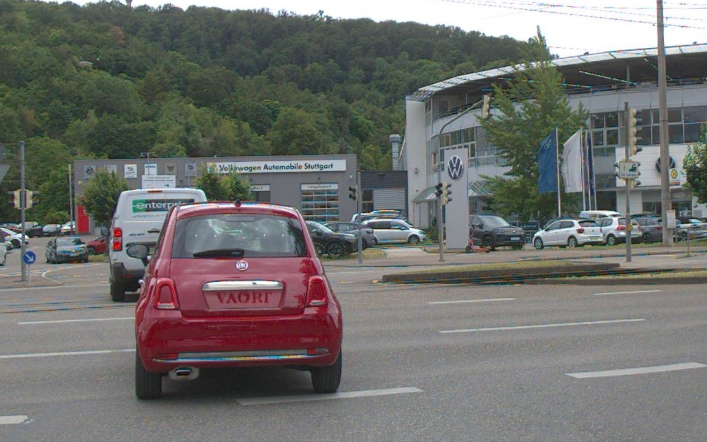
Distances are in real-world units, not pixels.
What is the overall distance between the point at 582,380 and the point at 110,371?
14.0ft

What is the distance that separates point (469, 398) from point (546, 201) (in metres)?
61.0

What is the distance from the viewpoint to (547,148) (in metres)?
64.3

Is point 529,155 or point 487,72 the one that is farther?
point 487,72

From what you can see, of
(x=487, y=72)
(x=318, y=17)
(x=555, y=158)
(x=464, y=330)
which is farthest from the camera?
(x=487, y=72)

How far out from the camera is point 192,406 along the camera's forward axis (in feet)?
25.2

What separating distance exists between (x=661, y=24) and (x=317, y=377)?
142ft

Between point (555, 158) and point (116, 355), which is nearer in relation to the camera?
point (116, 355)

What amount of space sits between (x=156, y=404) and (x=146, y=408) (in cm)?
10

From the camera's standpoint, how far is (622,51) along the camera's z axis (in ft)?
237

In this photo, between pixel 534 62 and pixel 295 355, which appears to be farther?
pixel 534 62

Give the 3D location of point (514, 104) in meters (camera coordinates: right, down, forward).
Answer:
(12.95, -8.92, 78.88)

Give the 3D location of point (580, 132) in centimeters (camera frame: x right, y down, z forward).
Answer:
(1521, -563, 6536)

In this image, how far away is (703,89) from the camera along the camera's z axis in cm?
7010

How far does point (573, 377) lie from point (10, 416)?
4625mm

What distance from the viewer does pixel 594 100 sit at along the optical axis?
7375 cm

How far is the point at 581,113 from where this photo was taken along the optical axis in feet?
228

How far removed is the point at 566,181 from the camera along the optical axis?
65511 mm

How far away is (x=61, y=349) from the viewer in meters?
10.9

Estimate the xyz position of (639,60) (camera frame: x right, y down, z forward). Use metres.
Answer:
(21.96, -11.72, 74.61)

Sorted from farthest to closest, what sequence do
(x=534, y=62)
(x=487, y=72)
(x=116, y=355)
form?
(x=487, y=72), (x=534, y=62), (x=116, y=355)

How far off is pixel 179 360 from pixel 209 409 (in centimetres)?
49

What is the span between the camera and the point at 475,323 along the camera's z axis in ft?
41.4
